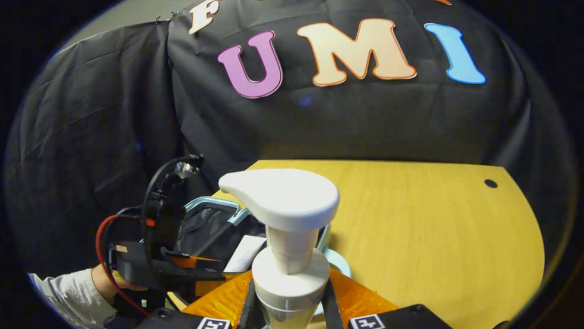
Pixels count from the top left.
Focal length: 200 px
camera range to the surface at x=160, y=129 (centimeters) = 78
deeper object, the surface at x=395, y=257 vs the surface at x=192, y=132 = surface at x=192, y=132
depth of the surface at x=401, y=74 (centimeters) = 52
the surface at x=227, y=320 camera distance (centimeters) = 6
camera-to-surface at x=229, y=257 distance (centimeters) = 37
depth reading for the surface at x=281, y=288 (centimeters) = 8
